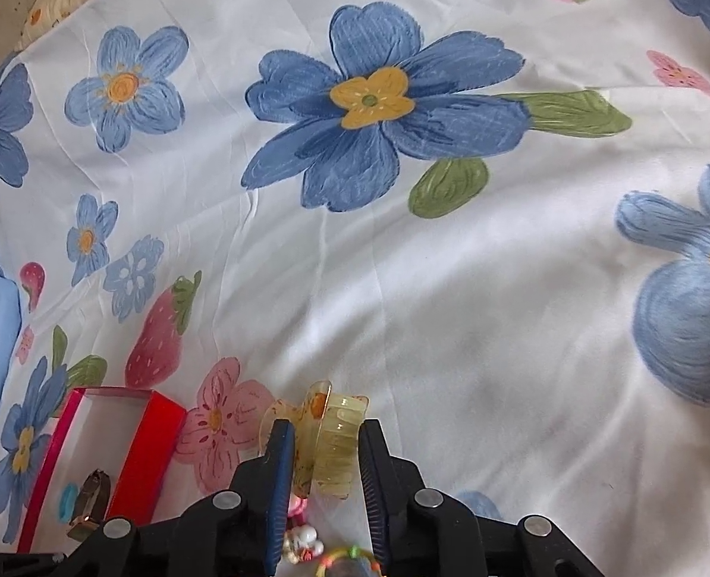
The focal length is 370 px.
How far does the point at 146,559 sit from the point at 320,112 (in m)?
0.367

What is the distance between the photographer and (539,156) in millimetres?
198

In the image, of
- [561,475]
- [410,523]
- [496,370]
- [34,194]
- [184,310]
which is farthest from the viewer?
[34,194]

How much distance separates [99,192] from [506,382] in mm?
528

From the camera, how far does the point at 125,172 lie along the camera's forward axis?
0.392 meters

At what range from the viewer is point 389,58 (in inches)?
12.42

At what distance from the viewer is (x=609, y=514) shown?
8.1 cm

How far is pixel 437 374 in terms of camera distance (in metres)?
0.143

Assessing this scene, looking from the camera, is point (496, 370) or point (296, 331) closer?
point (496, 370)

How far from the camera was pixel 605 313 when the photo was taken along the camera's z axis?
0.123 meters

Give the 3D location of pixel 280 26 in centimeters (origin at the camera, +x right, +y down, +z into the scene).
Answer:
(-7.0, -28.4, 31.2)

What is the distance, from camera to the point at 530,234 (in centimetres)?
16.5

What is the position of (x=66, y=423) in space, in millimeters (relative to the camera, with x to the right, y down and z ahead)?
(-301, 133, 275)

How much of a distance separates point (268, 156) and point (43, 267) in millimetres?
497

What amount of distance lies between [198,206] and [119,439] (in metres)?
0.243

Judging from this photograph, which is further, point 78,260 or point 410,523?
point 78,260

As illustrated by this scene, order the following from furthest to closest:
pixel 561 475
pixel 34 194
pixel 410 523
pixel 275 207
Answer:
pixel 34 194 → pixel 275 207 → pixel 561 475 → pixel 410 523

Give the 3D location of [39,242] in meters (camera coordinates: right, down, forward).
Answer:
(-0.536, -0.102, 0.455)

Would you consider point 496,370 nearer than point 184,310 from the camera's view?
Yes

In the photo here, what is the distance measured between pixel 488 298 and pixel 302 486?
10.9 centimetres

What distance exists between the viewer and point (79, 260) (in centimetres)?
43.5

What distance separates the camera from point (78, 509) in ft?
0.631
